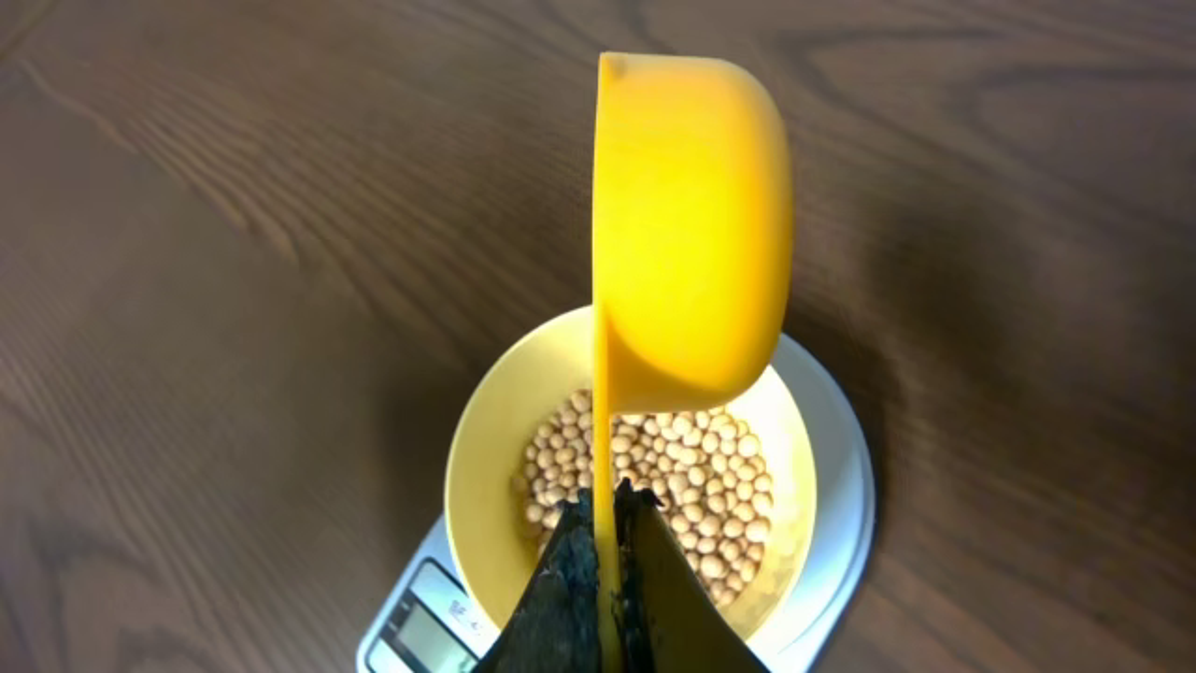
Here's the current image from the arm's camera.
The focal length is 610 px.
1. Please tell me how long the yellow scoop is.
About 2.4 inches.
2. Please tell me the depth of the white scale as seen from the camera.
About 10.0 inches.
